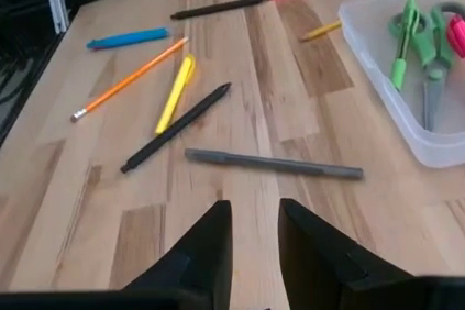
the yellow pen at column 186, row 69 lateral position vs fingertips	0.048 metres left
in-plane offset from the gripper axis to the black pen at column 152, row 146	0.074 metres left; 0.059 metres down
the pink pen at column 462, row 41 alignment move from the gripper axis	0.201 metres right; 0.039 metres up
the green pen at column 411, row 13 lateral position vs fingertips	0.179 metres right
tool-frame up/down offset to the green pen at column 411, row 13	0.062 metres up
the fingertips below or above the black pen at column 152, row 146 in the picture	below
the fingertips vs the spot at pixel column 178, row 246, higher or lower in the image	higher
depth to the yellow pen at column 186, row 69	0.417 metres
